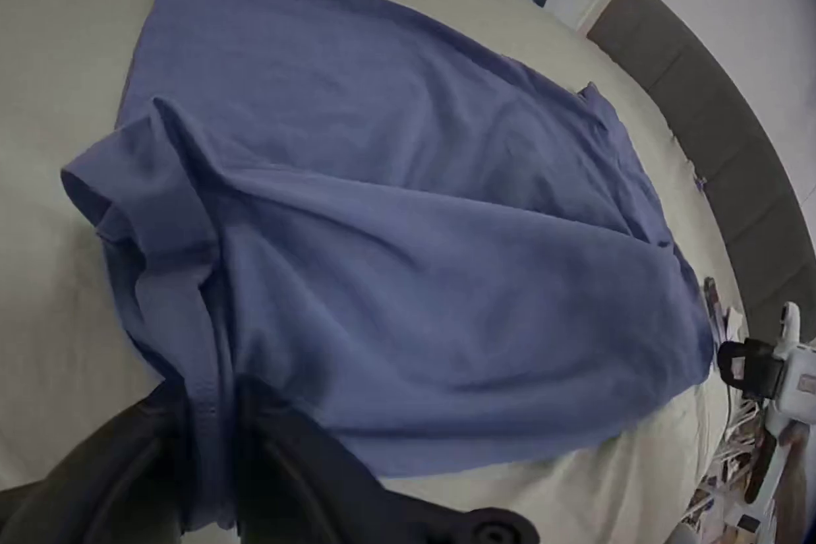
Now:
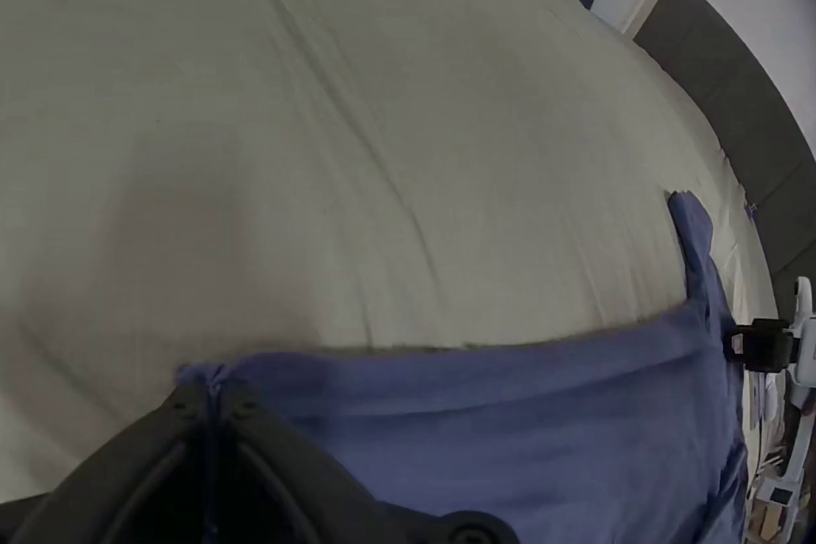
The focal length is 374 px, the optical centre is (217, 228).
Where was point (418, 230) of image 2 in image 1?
[338, 97]
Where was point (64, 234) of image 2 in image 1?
[84, 83]
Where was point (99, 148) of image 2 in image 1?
[110, 40]
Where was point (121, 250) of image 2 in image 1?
[125, 90]
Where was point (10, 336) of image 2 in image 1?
[39, 139]
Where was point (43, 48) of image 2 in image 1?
out of view
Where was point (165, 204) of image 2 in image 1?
[156, 69]
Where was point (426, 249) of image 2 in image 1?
[344, 108]
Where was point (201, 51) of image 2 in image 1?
out of view
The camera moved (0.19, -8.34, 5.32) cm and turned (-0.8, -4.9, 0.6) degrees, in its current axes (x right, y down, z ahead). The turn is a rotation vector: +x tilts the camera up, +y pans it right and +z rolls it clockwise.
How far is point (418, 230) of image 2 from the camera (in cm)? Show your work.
Same point in image 1: (338, 97)
Lens distortion: too large to triangulate
Depth ≈ 14.8 cm
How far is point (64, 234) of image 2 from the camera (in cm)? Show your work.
Same point in image 1: (84, 83)
Lens distortion: too large to triangulate
Depth ≈ 13.7 cm
